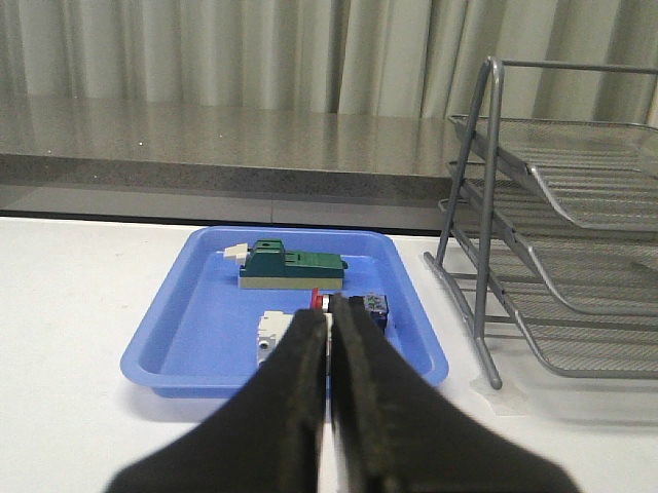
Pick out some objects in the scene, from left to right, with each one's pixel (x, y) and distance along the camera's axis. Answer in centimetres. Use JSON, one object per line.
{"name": "blue tray", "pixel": [196, 338], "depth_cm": 47.6}
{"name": "white plastic part", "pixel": [239, 253], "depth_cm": 56.8}
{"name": "green block", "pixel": [268, 264], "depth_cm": 56.5}
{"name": "white plastic part", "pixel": [272, 325], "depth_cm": 43.8}
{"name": "black and red part", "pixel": [376, 305], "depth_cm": 49.5}

